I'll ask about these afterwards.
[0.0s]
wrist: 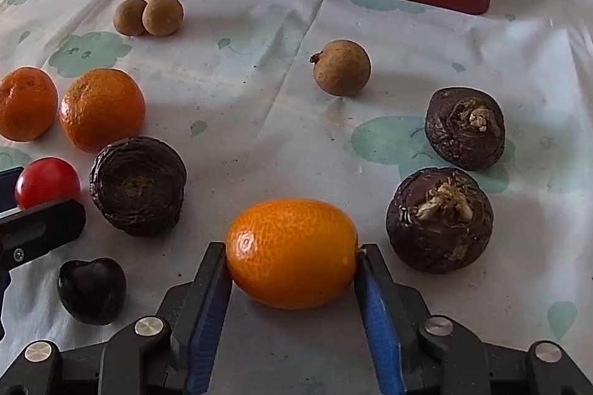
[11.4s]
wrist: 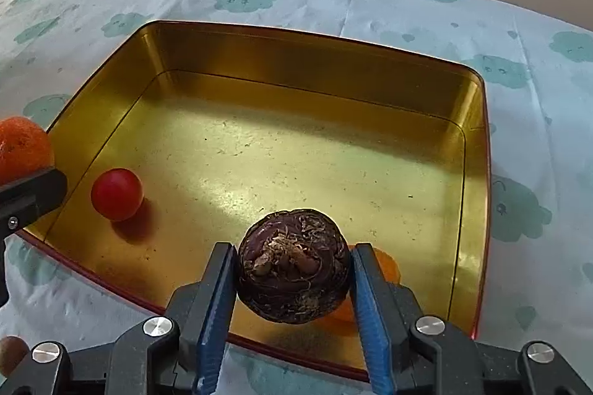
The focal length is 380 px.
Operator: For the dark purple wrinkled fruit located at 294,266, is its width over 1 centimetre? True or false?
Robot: true
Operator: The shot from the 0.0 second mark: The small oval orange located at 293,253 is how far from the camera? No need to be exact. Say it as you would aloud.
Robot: ten centimetres
